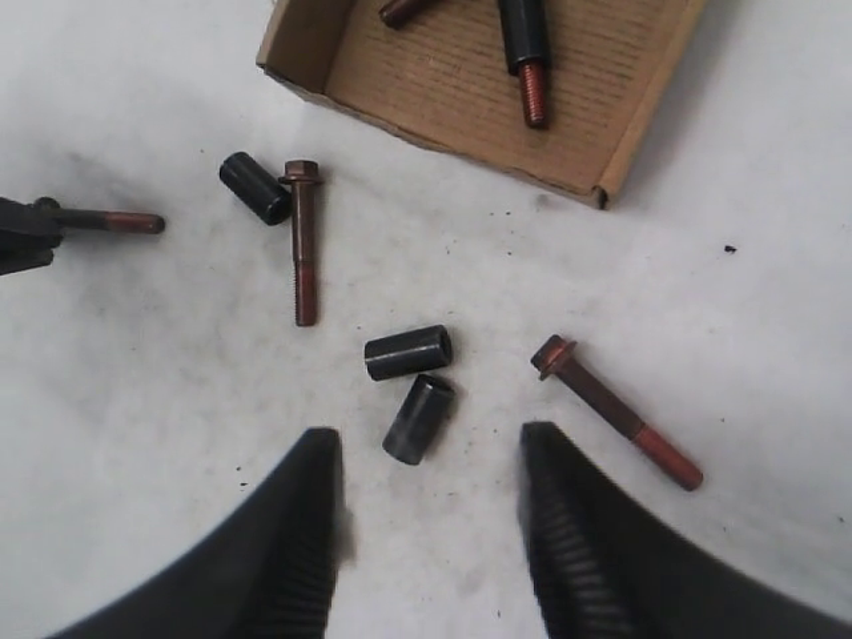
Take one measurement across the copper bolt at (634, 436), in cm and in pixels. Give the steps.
True size ≈ 7.4 cm
Edges: (543, 345), (688, 490)
Apparent size = √((688 - 543)² + (490 - 345)²) = 205 px
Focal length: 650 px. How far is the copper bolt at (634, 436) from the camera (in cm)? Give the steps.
Distance = focal length × true size / apparent size = 650 × 7.4 / 205 = 23.5 cm
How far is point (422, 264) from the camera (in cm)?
28.4
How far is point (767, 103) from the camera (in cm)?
24.7
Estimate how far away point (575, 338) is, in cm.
26.3
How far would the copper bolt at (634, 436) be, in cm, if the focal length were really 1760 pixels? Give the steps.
Distance = focal length × true size / apparent size = 1760 × 7.4 / 205 = 63.5 cm
